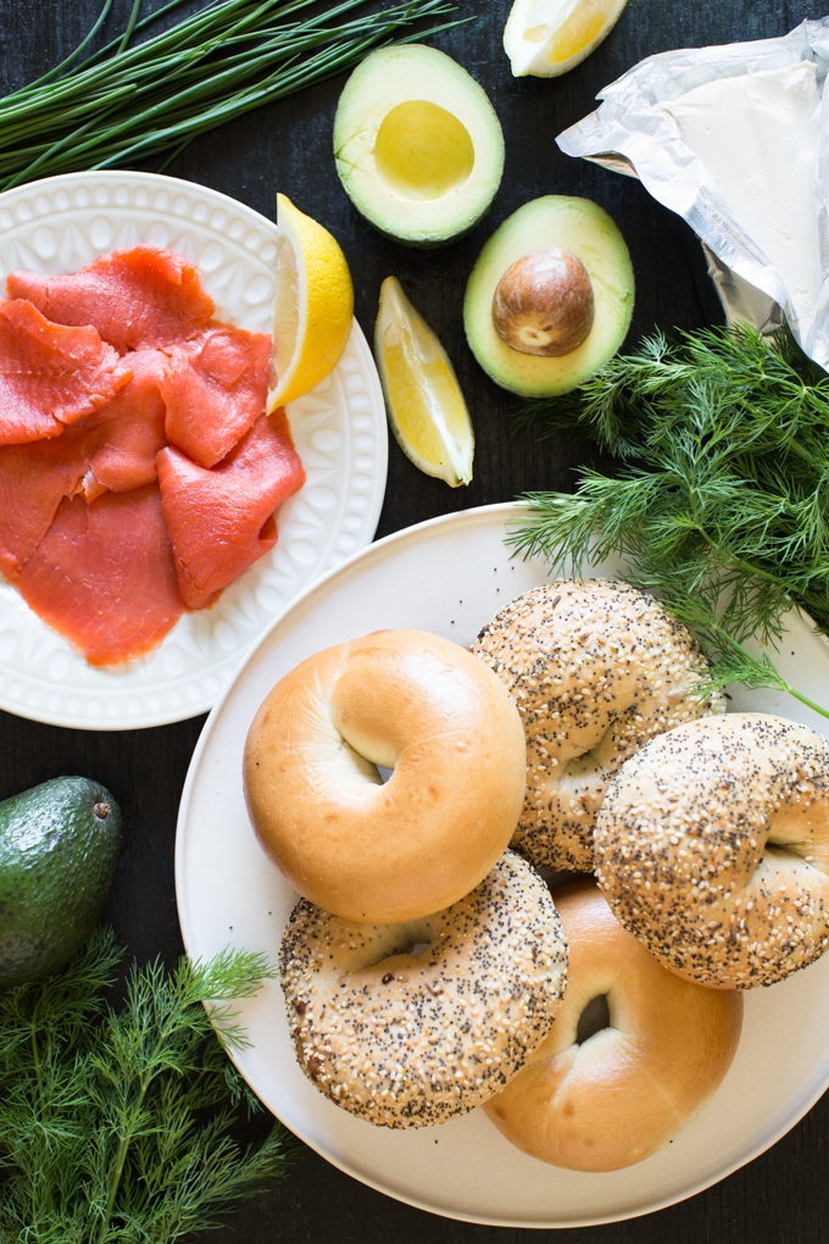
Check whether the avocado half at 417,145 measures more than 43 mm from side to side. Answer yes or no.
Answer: yes
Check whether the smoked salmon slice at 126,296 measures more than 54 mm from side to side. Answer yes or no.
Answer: no
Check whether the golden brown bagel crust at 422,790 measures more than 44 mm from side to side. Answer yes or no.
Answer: yes
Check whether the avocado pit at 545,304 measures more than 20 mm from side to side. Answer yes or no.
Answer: yes
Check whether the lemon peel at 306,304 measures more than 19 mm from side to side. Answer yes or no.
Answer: yes
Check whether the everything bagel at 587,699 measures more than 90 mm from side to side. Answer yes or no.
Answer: yes
